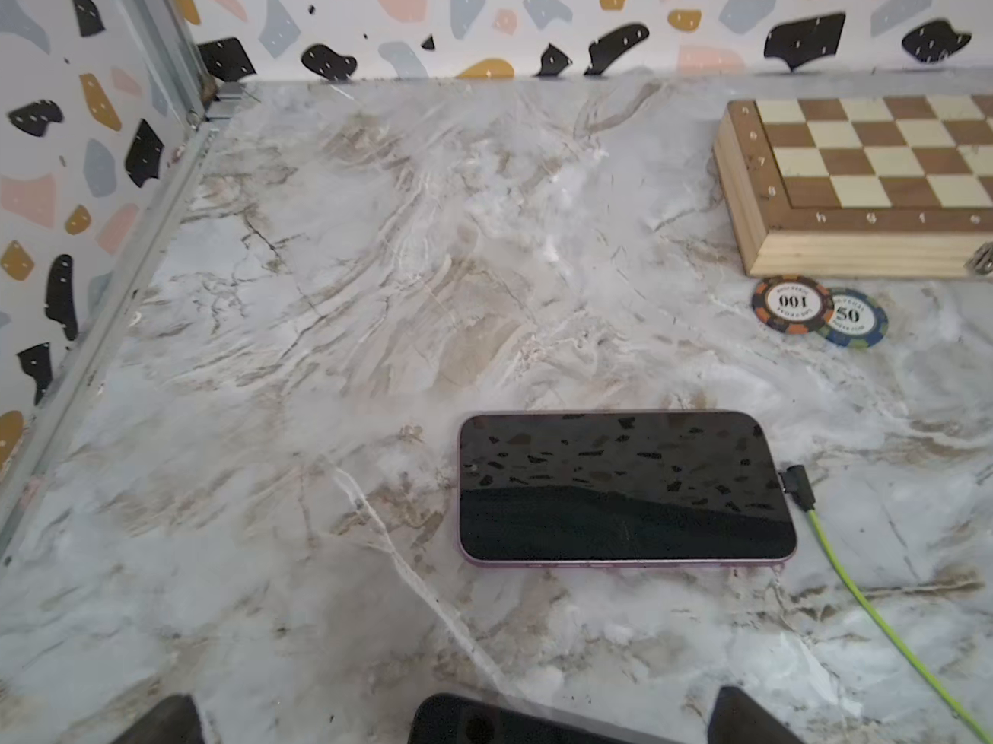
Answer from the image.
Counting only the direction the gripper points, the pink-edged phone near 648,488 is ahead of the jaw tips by 13.3 cm.
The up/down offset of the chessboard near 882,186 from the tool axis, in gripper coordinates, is 7.2 cm up.
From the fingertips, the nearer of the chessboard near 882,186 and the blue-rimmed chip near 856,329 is the blue-rimmed chip.
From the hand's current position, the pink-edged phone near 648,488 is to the right.
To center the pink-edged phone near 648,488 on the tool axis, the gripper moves 8.8 cm right and 3.9 cm down.
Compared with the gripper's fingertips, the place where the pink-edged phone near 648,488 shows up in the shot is higher.
